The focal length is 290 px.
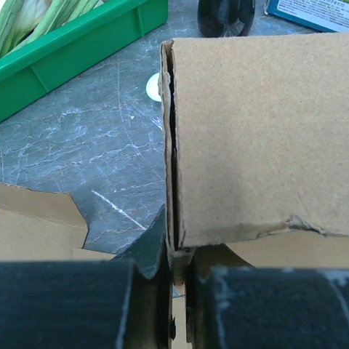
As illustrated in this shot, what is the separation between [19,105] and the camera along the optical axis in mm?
292

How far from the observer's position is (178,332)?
0.205 meters

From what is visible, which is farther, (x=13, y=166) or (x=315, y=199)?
(x=13, y=166)

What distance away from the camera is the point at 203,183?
65mm

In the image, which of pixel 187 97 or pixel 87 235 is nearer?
pixel 187 97

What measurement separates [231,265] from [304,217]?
0.078 ft

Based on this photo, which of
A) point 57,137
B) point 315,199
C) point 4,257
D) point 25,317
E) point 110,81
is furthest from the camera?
point 110,81

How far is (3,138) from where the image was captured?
28.8 centimetres

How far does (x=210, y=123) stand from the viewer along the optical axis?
0.231 feet

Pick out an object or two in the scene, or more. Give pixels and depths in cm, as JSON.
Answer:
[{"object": "cardboard wall", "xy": [289, 131], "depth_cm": 6.7}]

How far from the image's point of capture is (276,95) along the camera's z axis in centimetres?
7.2

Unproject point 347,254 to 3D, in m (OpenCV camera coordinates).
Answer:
(0.133, 0.062, 0.213)

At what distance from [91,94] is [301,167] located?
28.3 cm

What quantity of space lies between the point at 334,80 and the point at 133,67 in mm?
280

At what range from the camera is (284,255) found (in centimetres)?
20.7

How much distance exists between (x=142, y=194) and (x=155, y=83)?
0.113 metres

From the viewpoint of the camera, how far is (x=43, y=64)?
27.2 centimetres

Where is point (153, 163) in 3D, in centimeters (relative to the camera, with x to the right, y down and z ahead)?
(-2.0, -1.1, 26.8)
